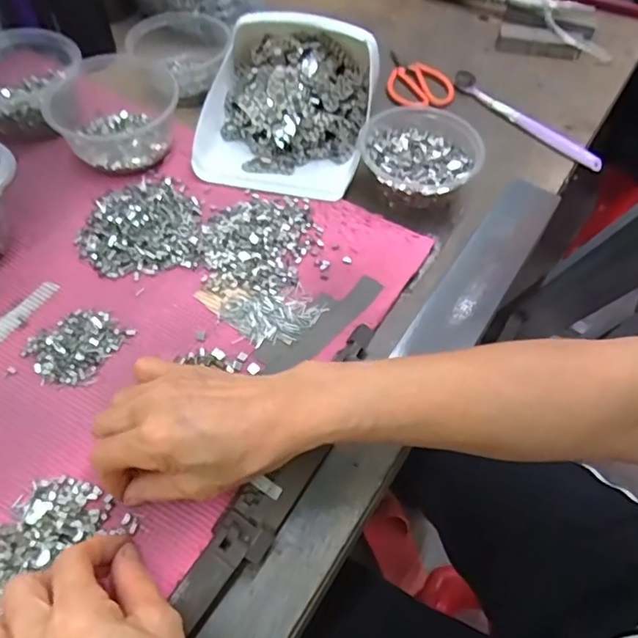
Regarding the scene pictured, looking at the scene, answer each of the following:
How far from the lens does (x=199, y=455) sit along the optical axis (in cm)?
28.9

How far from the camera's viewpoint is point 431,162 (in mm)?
500

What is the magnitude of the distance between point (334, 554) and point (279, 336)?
0.513 feet

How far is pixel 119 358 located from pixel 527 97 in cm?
53.6

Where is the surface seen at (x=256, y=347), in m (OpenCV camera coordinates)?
(-0.046, 0.021, 0.407)

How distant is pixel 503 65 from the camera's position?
656mm

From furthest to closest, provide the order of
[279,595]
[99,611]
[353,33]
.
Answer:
[353,33]
[279,595]
[99,611]

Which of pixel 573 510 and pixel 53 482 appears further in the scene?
pixel 573 510

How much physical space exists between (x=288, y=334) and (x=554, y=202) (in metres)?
0.284

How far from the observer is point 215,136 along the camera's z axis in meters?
0.525

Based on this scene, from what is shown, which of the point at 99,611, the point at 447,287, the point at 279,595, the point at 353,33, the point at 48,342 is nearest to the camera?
the point at 99,611

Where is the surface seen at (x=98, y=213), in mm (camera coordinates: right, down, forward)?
(-185, -88, 459)

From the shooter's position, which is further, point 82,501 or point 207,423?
point 82,501

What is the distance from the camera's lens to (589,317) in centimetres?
101.8

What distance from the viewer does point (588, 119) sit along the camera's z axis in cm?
58.1

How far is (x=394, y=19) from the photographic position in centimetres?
71.6

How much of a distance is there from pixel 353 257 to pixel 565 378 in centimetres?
20.4

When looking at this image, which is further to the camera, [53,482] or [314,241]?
[314,241]

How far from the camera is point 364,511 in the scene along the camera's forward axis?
0.355 m

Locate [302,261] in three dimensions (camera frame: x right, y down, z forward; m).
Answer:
(-0.014, -0.047, 0.449)

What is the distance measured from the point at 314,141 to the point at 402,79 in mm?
168

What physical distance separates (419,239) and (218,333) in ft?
0.619

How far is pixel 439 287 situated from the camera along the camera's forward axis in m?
0.452
